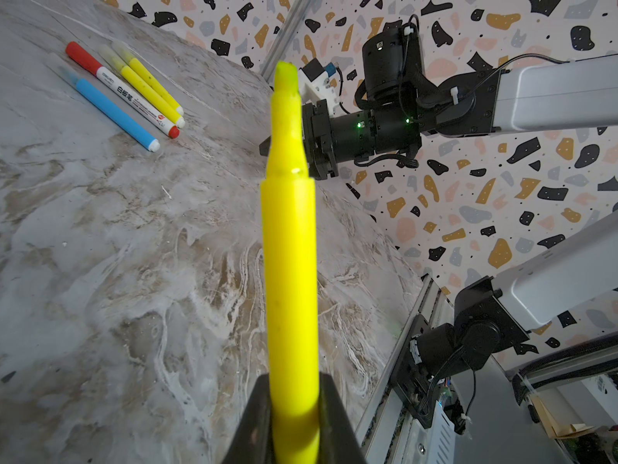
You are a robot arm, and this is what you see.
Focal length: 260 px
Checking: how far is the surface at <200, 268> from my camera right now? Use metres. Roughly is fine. 0.26
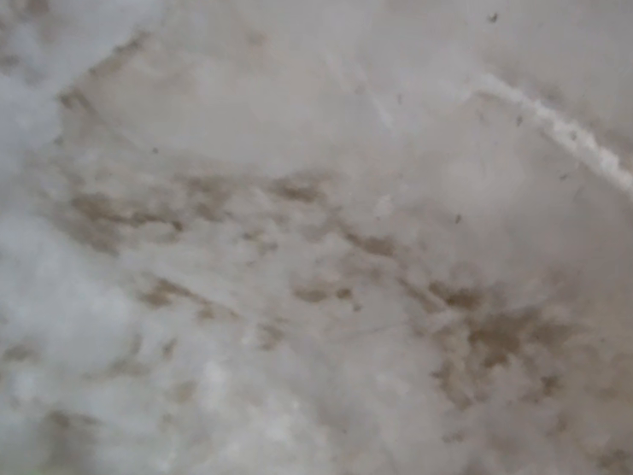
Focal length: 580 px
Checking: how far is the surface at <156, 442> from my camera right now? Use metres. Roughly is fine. 0.11
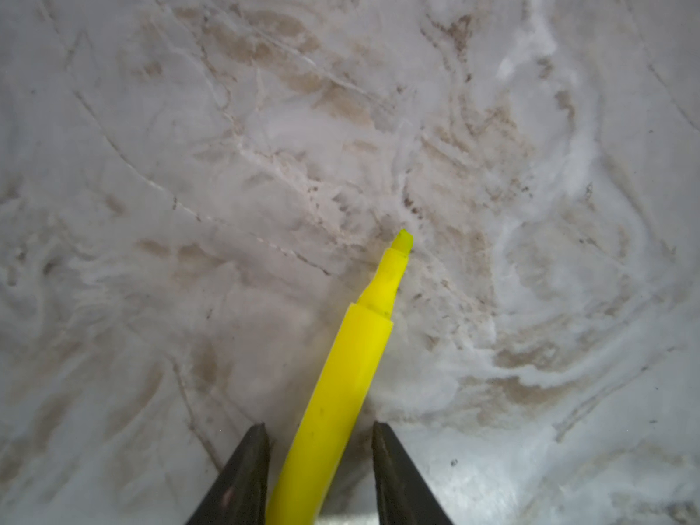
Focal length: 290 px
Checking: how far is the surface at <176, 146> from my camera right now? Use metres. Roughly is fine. 0.10
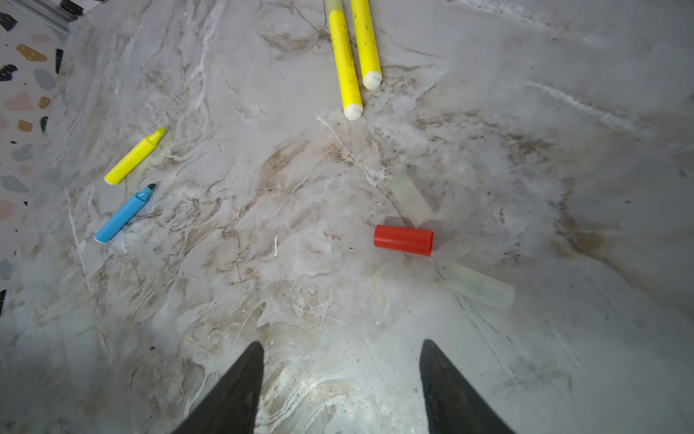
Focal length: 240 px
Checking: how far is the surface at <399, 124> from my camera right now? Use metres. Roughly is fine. 0.19
